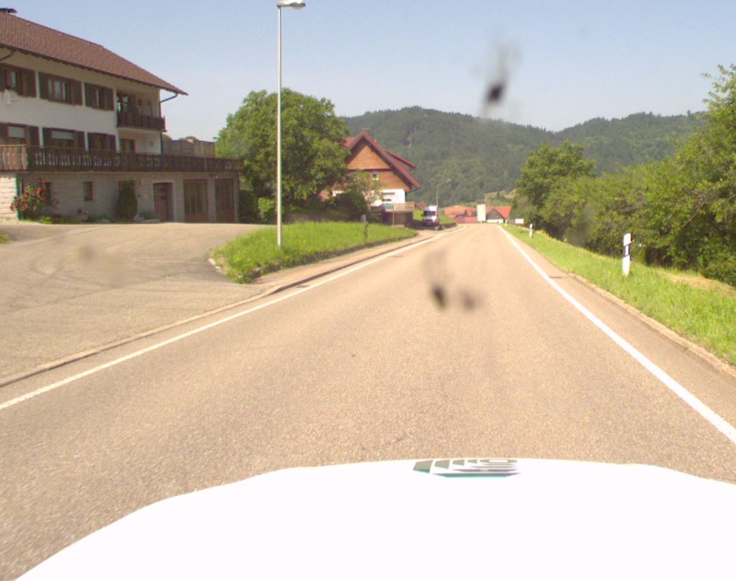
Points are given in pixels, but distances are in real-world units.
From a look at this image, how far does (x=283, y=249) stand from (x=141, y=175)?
22745 mm

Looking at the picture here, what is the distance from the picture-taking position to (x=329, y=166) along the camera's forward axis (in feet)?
175

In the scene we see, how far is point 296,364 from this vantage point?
23.5ft

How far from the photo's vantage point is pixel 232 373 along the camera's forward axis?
7.06 m

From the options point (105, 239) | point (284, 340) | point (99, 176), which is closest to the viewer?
point (284, 340)

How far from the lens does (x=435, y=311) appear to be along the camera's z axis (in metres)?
10.7

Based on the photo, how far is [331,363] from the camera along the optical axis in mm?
7138

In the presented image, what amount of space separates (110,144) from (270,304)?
3074cm

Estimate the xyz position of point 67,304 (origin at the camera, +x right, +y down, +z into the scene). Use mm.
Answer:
(-5161, 178, 12185)

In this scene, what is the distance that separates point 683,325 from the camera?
743 cm

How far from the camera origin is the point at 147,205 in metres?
41.2

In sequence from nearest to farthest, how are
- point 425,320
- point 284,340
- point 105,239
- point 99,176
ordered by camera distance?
point 284,340 < point 425,320 < point 105,239 < point 99,176

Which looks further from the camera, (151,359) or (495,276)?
(495,276)

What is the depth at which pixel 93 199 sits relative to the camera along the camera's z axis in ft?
119

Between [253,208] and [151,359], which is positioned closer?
[151,359]

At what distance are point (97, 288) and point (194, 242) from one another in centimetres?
759

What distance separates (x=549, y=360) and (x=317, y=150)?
5029 cm

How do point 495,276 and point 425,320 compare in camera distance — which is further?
point 495,276

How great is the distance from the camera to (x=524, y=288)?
13.7m

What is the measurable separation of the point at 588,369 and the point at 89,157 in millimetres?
36940

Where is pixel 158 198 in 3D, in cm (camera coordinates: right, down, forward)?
(-1396, -634, 4561)

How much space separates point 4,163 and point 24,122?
3582 mm

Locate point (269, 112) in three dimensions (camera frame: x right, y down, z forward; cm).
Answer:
(-804, -1494, 5434)
